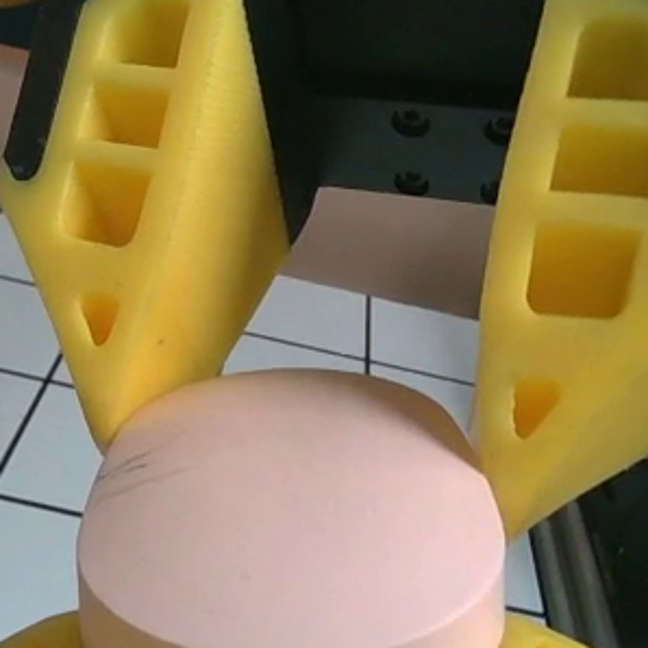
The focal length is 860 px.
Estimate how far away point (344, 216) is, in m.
0.727
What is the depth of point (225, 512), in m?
0.077
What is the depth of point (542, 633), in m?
0.081
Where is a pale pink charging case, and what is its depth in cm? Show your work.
Location: (294, 533)
Edges: (81, 622), (501, 622)
Apparent size = 501 - 81 = 420 px
Real size ~ 3.5 cm
Distance = focal length * real size / apparent size = 860 * 3.5 / 420 = 7.2 cm
